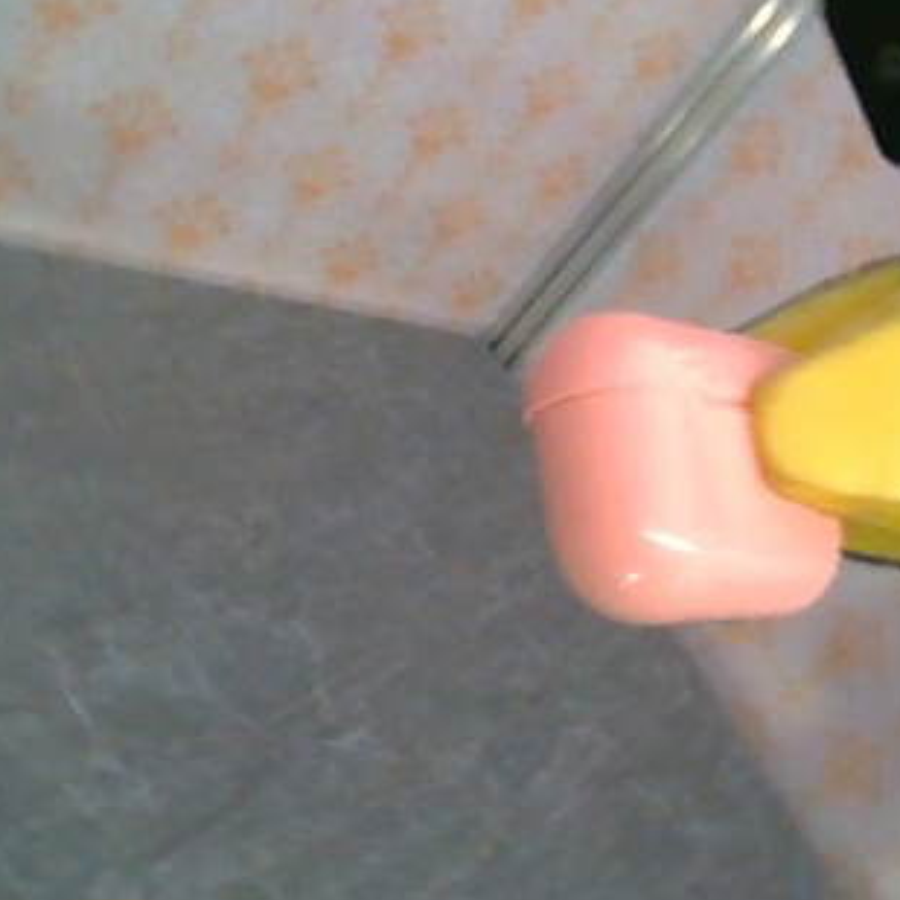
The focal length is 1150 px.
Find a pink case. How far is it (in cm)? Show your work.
Location: (671, 531)
Edge pixels: (650, 318), (713, 620)
Size in the image = sqrt((713 - 650)^2 + (620 - 318)^2) = 309 px
Physical size: about 4.3 cm
Depth = focal length * physical size / size in the image = 1150 * 4.3 / 309 = 16.0 cm
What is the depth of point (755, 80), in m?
0.91
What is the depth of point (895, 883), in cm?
83.3
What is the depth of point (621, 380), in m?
0.15
